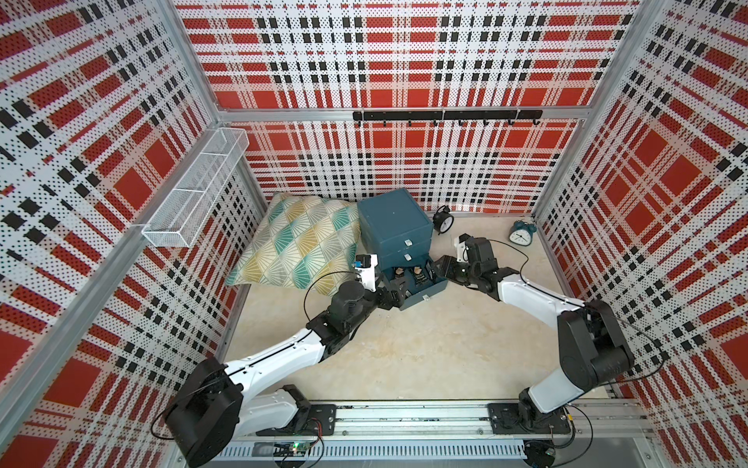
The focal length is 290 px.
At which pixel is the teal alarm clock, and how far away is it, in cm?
(521, 233), 109.2 cm
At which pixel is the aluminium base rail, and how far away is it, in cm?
(592, 430), 67.9 cm
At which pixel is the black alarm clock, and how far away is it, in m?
(443, 220), 1.123 m
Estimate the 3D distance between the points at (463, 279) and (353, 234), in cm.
43.1
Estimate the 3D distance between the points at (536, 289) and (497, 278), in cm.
9.4
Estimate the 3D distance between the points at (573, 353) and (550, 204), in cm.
88.2
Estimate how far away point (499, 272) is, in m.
0.687
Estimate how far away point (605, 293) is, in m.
0.892
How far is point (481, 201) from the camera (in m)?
1.259
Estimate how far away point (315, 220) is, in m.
0.992
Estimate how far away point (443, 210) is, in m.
1.139
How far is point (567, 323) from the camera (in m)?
0.461
